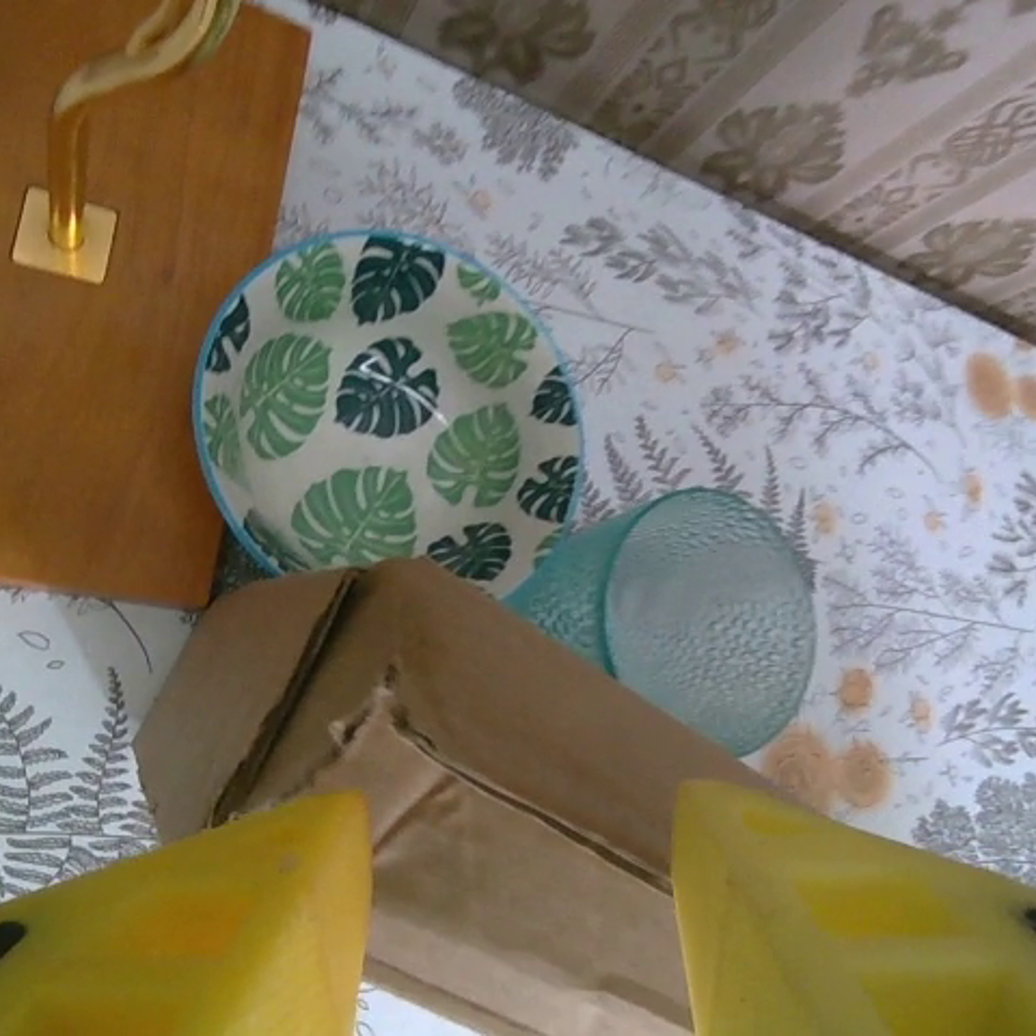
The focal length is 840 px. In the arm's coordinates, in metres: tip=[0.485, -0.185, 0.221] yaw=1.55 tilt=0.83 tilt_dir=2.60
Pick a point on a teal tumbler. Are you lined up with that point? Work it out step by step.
Teal tumbler: at (706, 616)
Going straight down, the gripper lands at: (450, 812)
Offset right in the picture ≈ 0.112 m
Offset up in the picture ≈ 0.041 m
Picture right, in the arm's axes = (cos(yaw), sin(yaw)) = (cos(1.55), sin(1.55)) = (0.021, 1.000)
Picture up, in the arm's axes = (-sin(yaw), cos(yaw)) = (-1.000, 0.021)
Move = offset right · picture right + offset up · picture up = 0.112 · (0.021, 1.000) + 0.041 · (-1.000, 0.021) = (-0.039, 0.113) m
Goal = tip + move = (0.485, -0.185) + (-0.039, 0.113) = (0.446, -0.072) m
Distance to move = √((-0.039)² + 0.113²) = 0.120 m
Lined up (within 0.02 m)? 0.120 ≥ 0.02, so no
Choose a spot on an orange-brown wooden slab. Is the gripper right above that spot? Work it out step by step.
Orange-brown wooden slab: at (7, 413)
Going straight down, the gripper lands at: (450, 812)
Offset right in the picture ≈ -0.069 m
Offset up in the picture ≈ 0.099 m
Picture right, in the arm's axes = (cos(yaw), sin(yaw)) = (cos(1.55), sin(1.55)) = (0.021, 1.000)
Picture up, in the arm's axes = (-sin(yaw), cos(yaw)) = (-1.000, 0.021)
Move = offset right · picture right + offset up · picture up = -0.069 · (0.021, 1.000) + 0.099 · (-1.000, 0.021) = (-0.100, -0.067) m
Goal = tip + move = (0.485, -0.185) + (-0.100, -0.067) = (0.385, -0.252) m
Distance to move = √((-0.100)² + (-0.067)²) = 0.120 m
Lined up (within 0.02 m)? 0.120 ≥ 0.02, so no
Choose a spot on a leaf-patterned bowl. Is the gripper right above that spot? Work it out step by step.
Leaf-patterned bowl: at (396, 413)
Going straight down, the gripper lands at: (450, 812)
Offset right in the picture ≈ 0.049 m (measured parallel to the ground, though from here the point appears left of the landing spot)
Offset up in the picture ≈ 0.119 m
Picture right, in the arm's axes = (cos(yaw), sin(yaw)) = (cos(1.55), sin(1.55)) = (0.021, 1.000)
Picture up, in the arm's axes = (-sin(yaw), cos(yaw)) = (-1.000, 0.021)
Move = offset right · picture right + offset up · picture up = 0.049 · (0.021, 1.000) + 0.119 · (-1.000, 0.021) = (-0.118, 0.051) m
Goal = tip + move = (0.485, -0.185) + (-0.118, 0.051) = (0.367, -0.134) m
Distance to move = √((-0.118)² + 0.051²) = 0.129 m
Lined up (within 0.02 m)? 0.129 ≥ 0.02, so no
